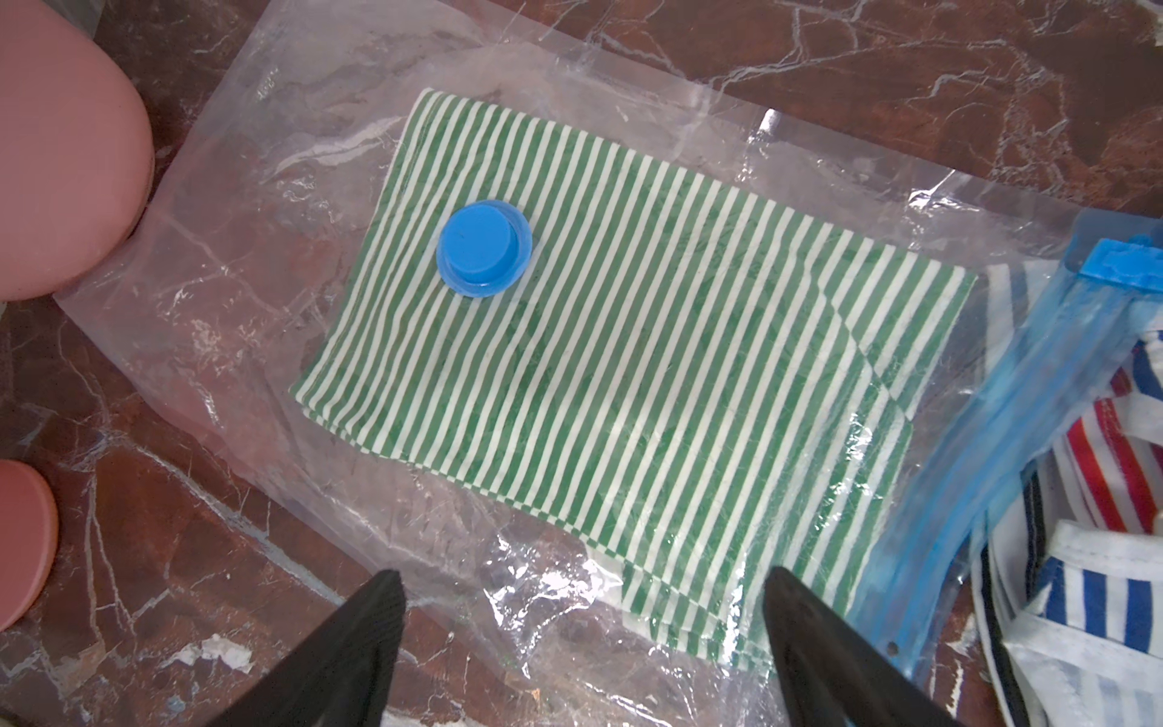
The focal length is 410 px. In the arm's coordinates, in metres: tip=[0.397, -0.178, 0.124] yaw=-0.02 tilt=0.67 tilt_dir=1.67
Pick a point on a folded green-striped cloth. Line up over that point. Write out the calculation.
Folded green-striped cloth: pixel (629, 377)
Where the gripper would land: (599, 514)
Gap right in the image ≈ 0.016 m
Gap up in the image ≈ 0.063 m
Image right, in the arm's axes = (cos(yaw), sin(yaw)) = (cos(-0.02), sin(-0.02)) = (1.000, -0.020)
Image up, in the arm's axes = (-sin(yaw), cos(yaw)) = (0.020, 1.000)
Move = gap right × image right + gap up × image up = 0.016 × (1.000, -0.020) + 0.063 × (0.020, 1.000) = (0.017, 0.063) m
Target = tip + move = (0.397, -0.178) + (0.017, 0.063) = (0.414, -0.115) m
Distance to move = √(0.017² + 0.063²) = 0.065 m
Already lined up (within 0.02 m)? 0.065 ≥ 0.02, so no
